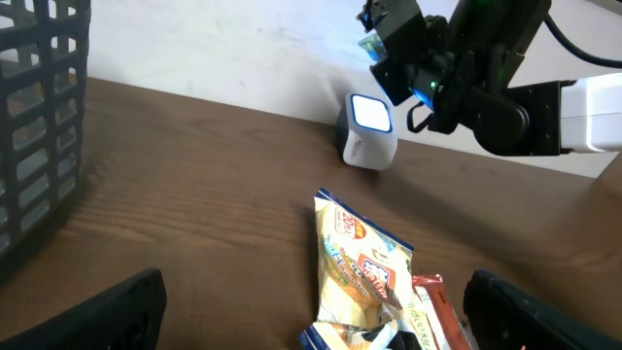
Q: What advance is still needed to bring the fingertips level with the scanner?
A: 14.2 cm B: 20.2 cm C: 40.8 cm D: 28.7 cm
A: C
Q: From the wrist camera, does the packet show up left or right of the gripper?
A: left B: right
A: B
Q: Check the wrist cam and decide if the hand goes up or down to aim at the packet.
A: down B: up
A: B
Q: Is the scanner sitting left or right of the fingertips?
A: right B: left
A: A
